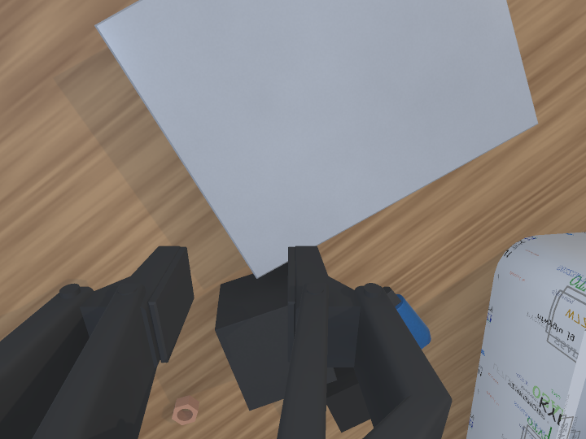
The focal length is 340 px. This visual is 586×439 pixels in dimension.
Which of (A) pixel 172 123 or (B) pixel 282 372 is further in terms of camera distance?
(B) pixel 282 372

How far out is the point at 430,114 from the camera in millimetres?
143

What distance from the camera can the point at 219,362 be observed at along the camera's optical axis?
0.191 metres

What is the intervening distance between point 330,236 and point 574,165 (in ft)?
0.485

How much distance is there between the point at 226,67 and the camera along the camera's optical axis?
0.126 m

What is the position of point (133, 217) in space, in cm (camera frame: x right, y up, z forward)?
(-7.6, 0.1, 16.2)

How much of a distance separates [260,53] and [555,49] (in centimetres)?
14.9

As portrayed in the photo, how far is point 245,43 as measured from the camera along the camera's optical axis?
0.125 meters

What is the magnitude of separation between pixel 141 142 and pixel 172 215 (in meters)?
0.036

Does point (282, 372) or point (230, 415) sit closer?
point (282, 372)

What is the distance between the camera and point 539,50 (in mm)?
168

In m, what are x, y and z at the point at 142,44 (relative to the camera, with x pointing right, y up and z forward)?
(-0.053, 0.062, 0.121)

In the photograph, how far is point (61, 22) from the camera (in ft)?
0.448

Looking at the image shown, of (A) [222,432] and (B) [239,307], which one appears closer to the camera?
(B) [239,307]

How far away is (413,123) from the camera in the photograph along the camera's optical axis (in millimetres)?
143

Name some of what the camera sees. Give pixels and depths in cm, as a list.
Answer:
- plug [410,318]: 18.6 cm
- block [257,335]: 14.2 cm
- nut [184,415]: 19.4 cm
- box [321,103]: 13.5 cm
- cube [346,399]: 17.8 cm

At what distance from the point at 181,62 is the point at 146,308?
88mm

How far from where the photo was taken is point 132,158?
155 mm
